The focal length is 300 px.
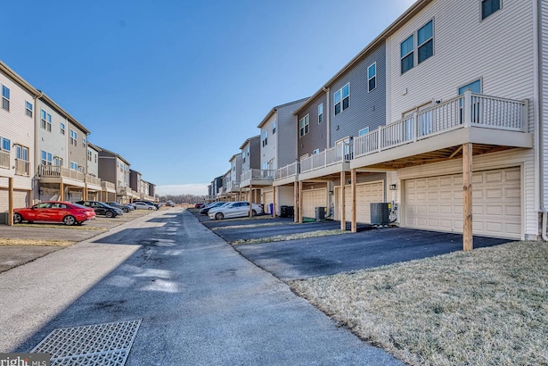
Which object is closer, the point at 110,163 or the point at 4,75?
the point at 4,75

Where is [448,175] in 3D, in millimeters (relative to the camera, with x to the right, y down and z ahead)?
(6599, -285, 11493)

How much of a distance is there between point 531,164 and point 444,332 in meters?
7.69

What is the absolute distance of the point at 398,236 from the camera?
11.4m

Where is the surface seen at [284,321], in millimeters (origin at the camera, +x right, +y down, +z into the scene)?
(147, 1893, 4155)

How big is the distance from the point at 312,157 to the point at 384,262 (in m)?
11.4

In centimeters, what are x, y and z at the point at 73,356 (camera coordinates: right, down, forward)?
(-211, 183, 320)

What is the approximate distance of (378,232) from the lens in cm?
1268

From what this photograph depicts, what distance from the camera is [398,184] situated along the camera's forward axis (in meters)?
14.0

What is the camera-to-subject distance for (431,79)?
1237 cm

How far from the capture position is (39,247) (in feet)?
34.0

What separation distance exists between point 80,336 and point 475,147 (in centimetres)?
1047

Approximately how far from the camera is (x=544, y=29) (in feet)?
28.6

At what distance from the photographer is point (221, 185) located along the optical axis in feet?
238

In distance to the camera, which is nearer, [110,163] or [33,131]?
[33,131]

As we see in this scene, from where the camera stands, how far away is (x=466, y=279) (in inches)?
217

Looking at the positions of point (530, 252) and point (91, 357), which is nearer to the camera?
point (91, 357)

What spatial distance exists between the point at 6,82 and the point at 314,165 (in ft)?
64.8

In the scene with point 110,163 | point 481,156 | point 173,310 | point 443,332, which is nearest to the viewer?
point 443,332

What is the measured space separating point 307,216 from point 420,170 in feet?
41.4

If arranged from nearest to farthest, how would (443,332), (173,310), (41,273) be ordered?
(443,332) → (173,310) → (41,273)

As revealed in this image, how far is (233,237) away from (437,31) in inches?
470

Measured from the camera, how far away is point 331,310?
4461 mm
